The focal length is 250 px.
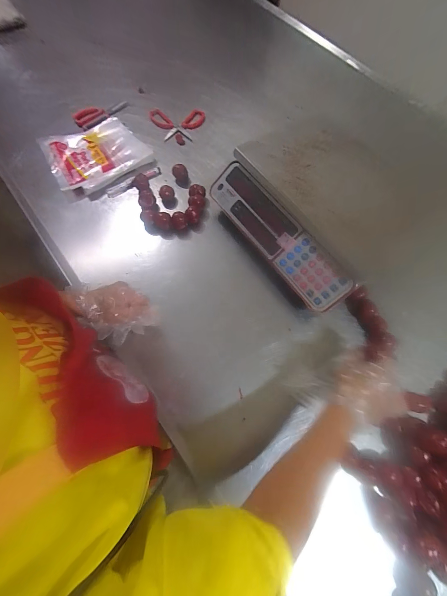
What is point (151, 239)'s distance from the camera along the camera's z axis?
55.1cm

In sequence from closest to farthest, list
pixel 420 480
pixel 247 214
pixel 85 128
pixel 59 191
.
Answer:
pixel 420 480
pixel 247 214
pixel 59 191
pixel 85 128

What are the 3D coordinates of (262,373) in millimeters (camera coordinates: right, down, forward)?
(71, 137, 455)

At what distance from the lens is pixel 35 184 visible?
0.590 meters

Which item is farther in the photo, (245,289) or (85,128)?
(85,128)

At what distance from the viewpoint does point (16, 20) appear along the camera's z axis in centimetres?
78.3

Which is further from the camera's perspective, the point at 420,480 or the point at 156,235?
the point at 156,235

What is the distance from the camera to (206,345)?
1.567ft

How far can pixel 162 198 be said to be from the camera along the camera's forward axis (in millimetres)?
573

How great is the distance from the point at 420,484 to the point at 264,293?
38.6 centimetres

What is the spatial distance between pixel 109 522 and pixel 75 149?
2.382ft

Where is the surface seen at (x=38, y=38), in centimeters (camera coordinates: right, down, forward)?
(-57.5, -80.7, 77.7)

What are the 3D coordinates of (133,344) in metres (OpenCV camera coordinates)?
(-0.164, 0.086, 0.456)

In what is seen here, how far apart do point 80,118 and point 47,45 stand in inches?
14.73

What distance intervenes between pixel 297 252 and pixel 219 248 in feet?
0.571

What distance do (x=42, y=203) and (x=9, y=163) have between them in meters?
0.150

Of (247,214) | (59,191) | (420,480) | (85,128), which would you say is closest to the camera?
(420,480)

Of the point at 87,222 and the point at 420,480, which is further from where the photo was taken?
the point at 87,222

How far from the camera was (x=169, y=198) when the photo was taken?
0.576 metres

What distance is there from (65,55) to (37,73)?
10.7 cm

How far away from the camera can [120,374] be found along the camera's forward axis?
32.8cm

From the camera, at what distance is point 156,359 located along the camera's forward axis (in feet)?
1.505

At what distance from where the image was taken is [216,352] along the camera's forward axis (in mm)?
474
